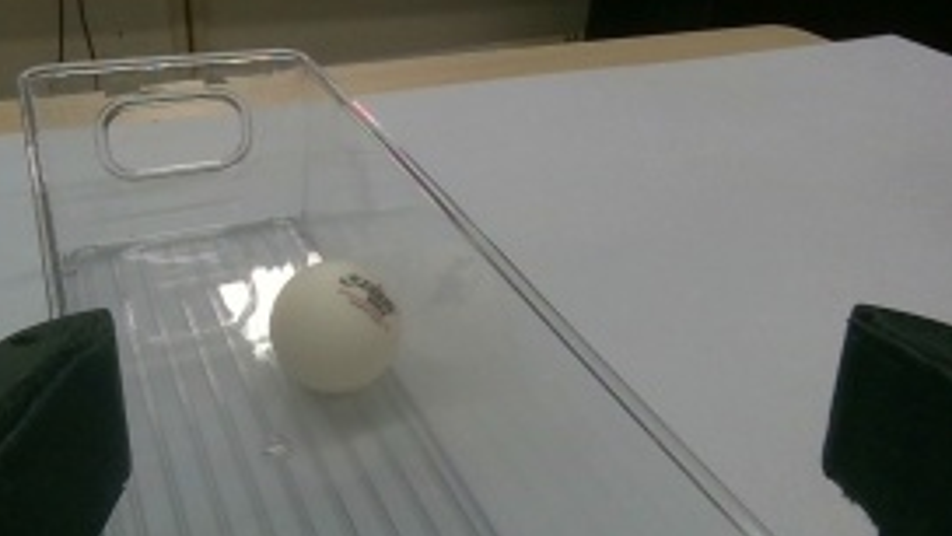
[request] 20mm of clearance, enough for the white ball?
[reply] No
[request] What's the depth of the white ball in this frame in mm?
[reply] 219mm
